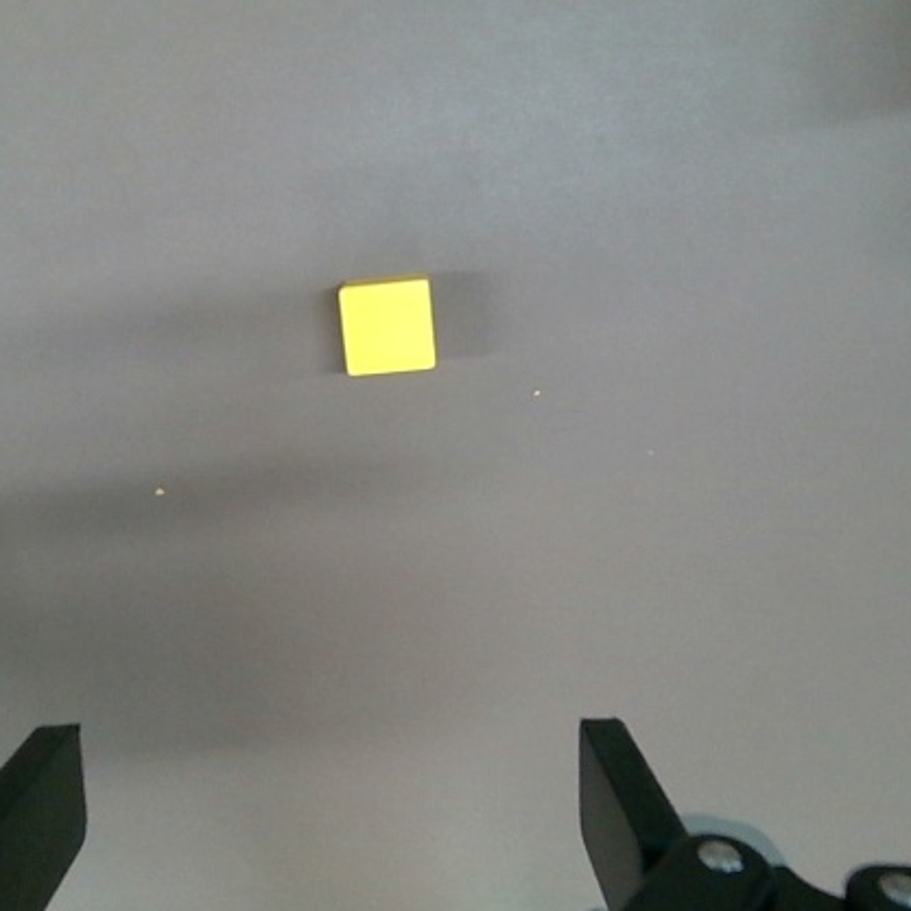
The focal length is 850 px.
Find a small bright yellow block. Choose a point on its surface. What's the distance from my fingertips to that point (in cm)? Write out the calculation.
Where the fingertips would meet: pixel (331, 737), depth ≈ 16.4 cm
Small bright yellow block: pixel (389, 333), depth ≈ 46.6 cm
Forward = object depth − fingertip depth = 46.6 − 16.4 = 30.2 cm
Right of the fingertips ≈ 1.2 cm
Down from the fingertips ≈ -11.3 cm
Straight-line distance = √(forward² + right² + down²) = √(30.2² + 1.2² + (-11.3)²) = 32.3 cm
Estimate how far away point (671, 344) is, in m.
0.513
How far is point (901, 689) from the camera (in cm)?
57.1
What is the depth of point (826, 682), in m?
0.571
